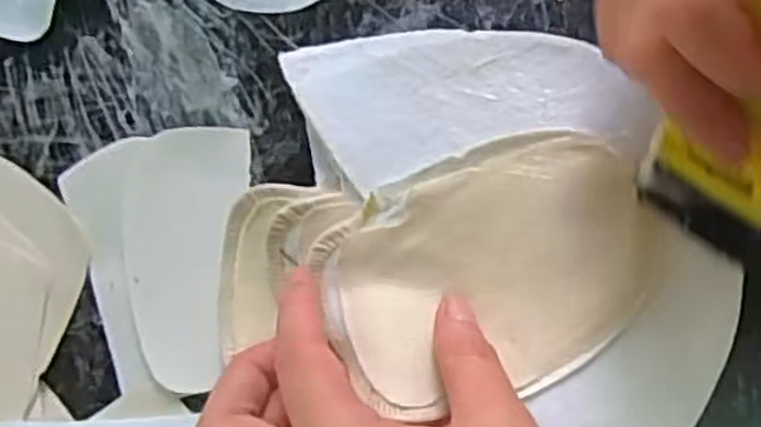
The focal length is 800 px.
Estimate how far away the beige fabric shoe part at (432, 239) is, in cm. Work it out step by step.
Endpoints: (220, 320), (668, 233)
Physical span ≈ 15.1 cm
Apparent span = √((668 - 220)² + (320 - 233)²) = 456 px
Distance from the camera = focal length × physical span / apparent span = 800 × 15.1 / 456 = 26.5 cm
